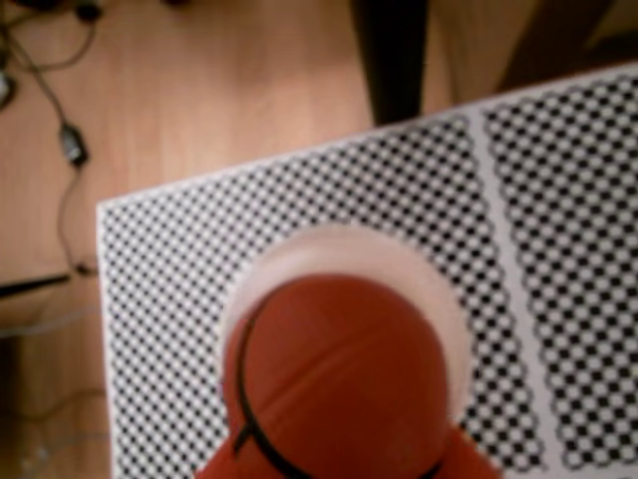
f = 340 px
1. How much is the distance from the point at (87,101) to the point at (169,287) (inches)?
approximately 41.6 inches
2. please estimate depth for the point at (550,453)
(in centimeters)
approximately 19.0 centimeters
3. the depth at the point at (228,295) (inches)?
approximately 9.7 inches
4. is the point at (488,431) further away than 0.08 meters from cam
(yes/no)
yes
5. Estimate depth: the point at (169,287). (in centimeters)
approximately 25.8 centimeters
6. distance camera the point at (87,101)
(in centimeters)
approximately 102.2 centimeters
